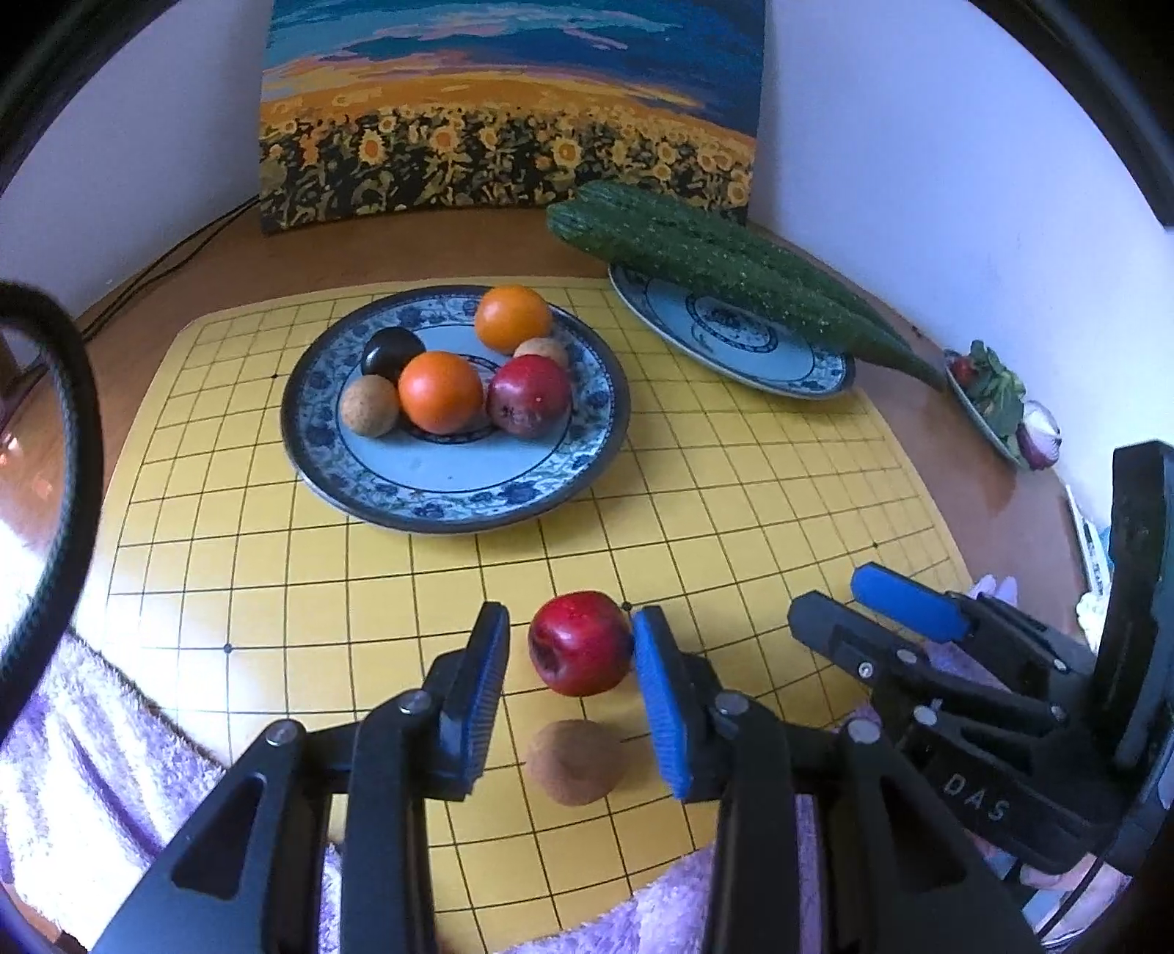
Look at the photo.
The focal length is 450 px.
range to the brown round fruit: 100 mm
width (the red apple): 27 mm
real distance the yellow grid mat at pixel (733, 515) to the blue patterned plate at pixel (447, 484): 117 mm
